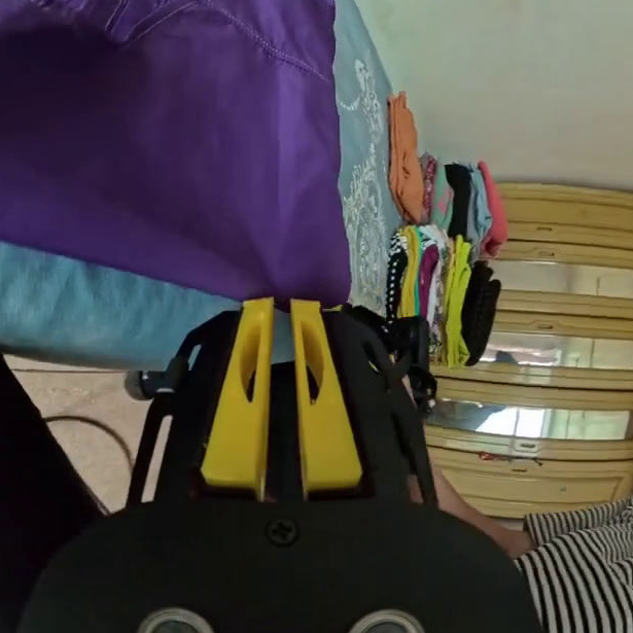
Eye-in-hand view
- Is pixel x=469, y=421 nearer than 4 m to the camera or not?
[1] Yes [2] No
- 1
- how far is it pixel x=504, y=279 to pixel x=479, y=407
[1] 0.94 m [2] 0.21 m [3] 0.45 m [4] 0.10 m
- 1
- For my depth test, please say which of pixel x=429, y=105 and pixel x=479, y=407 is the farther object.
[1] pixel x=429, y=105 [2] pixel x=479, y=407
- 2
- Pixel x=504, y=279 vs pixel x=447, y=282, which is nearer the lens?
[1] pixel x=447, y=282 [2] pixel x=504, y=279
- 1
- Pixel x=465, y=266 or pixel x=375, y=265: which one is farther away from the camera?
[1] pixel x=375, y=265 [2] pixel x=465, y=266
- 2
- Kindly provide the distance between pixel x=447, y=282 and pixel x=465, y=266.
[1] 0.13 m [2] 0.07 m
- 1
